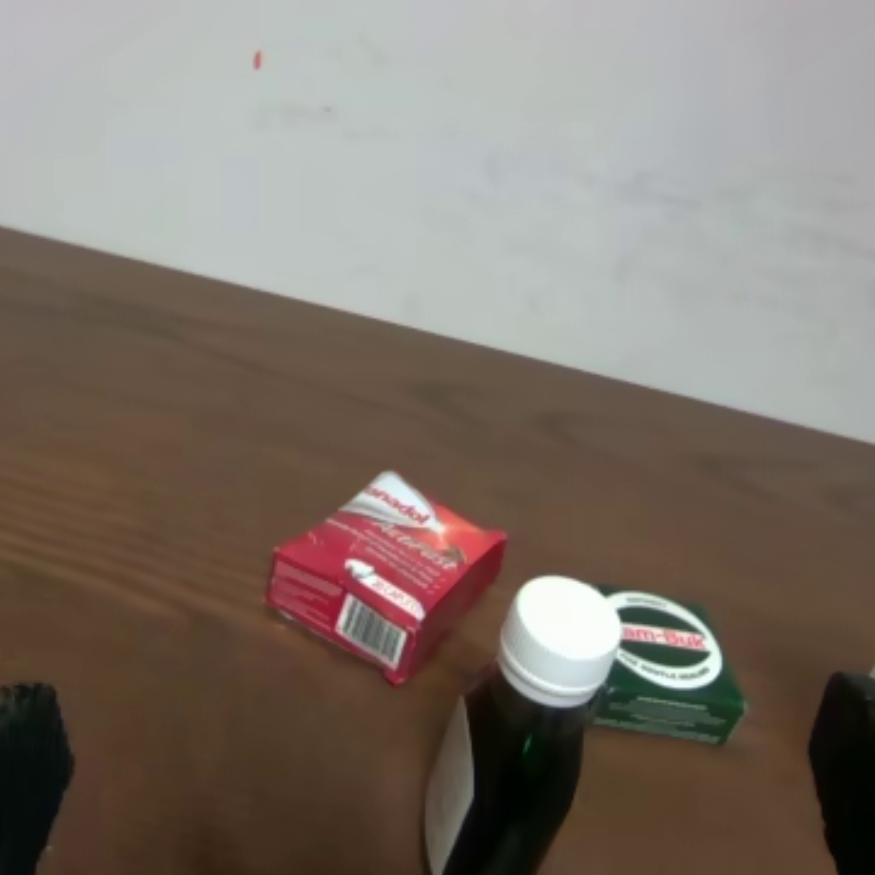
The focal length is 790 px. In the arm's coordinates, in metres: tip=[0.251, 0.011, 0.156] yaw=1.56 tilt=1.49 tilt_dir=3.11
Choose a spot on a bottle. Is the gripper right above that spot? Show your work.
Bottle: at (526, 732)
Where the gripper would land: below the picture
Error right in the picture ~ 0.049 m
Error up in the picture ~ 0.076 m
Picture right, in the arm's axes = (cos(yaw), sin(yaw)) = (cos(1.56), sin(1.56)) = (0.011, 1.000)
Picture up, in the arm's axes = (-sin(yaw), cos(yaw)) = (-1.000, 0.011)
Move = error right * picture right + error up * picture up = 0.049 * (0.011, 1.000) + 0.076 * (-1.000, 0.011) = (-0.075, 0.050) m
Target = tip + move = (0.251, 0.011) + (-0.075, 0.050) = (0.176, 0.061) m
Distance to move = sqrt((-0.075)**2 + 0.050**2) = 0.090 m
Lined up (within 0.02 m)? 0.090 >= 0.02, so no
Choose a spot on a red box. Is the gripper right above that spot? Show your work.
Red box: at (387, 565)
Where the gripper would land: below the picture
Error right in the picture ~ 0.017 m
Error up in the picture ~ 0.187 m
Picture right, in the arm's axes = (cos(yaw), sin(yaw)) = (cos(1.56), sin(1.56)) = (0.011, 1.000)
Picture up, in the arm's axes = (-sin(yaw), cos(yaw)) = (-1.000, 0.011)
Move = error right * picture right + error up * picture up = 0.017 * (0.011, 1.000) + 0.187 * (-1.000, 0.011) = (-0.187, 0.019) m
Target = tip + move = (0.251, 0.011) + (-0.187, 0.019) = (0.064, 0.030) m
Distance to move = sqrt((-0.187)**2 + 0.019**2) = 0.188 m
Lined up (within 0.02 m)? 0.188 >= 0.02, so no
